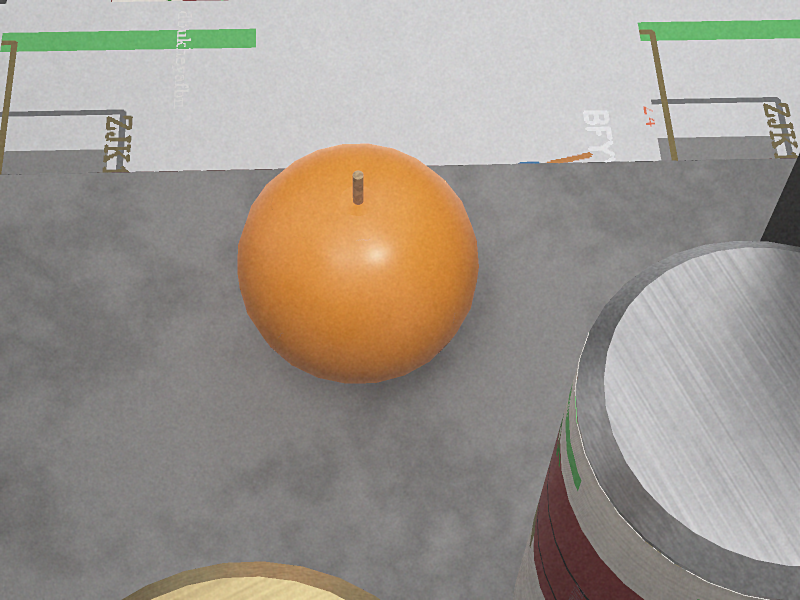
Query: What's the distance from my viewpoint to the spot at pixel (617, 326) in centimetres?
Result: 23.4
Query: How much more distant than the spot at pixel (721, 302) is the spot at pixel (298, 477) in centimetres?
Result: 11.4
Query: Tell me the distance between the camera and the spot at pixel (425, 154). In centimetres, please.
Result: 40.2
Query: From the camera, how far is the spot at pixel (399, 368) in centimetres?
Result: 33.8
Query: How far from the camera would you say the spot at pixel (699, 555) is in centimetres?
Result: 21.5
